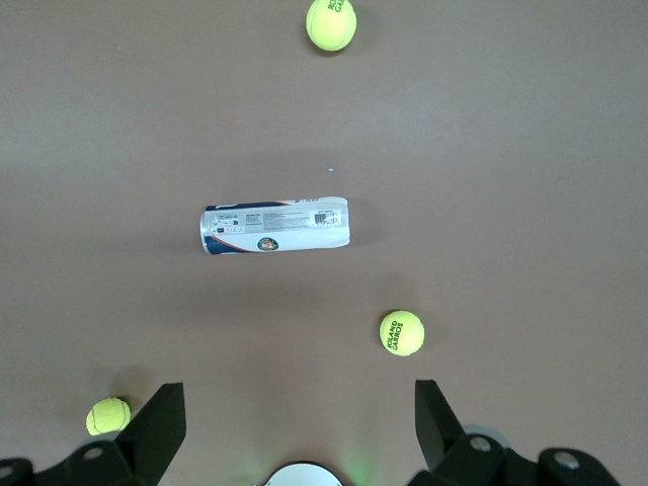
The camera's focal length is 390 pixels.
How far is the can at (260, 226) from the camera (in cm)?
55.0
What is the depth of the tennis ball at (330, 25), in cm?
53.3
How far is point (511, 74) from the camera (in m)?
0.562
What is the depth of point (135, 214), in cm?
63.1
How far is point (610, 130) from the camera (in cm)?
57.0
